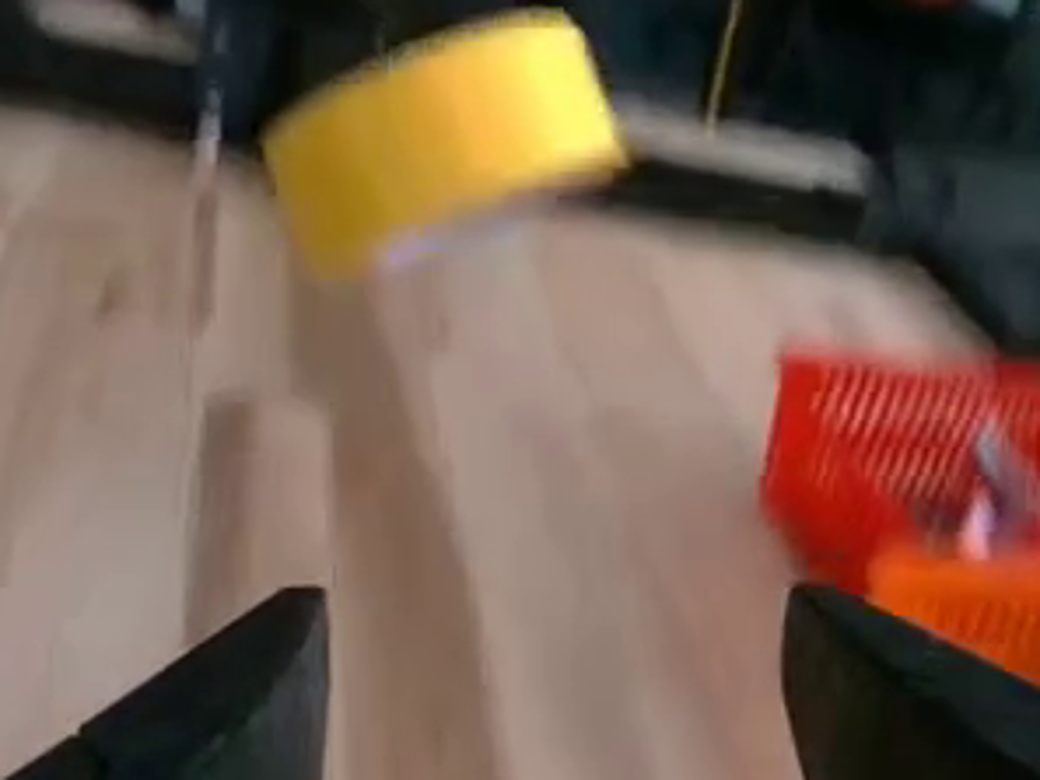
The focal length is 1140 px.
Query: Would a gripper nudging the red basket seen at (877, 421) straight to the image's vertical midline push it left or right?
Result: Left
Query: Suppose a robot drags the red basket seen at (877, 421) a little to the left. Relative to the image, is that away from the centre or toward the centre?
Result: Toward the centre
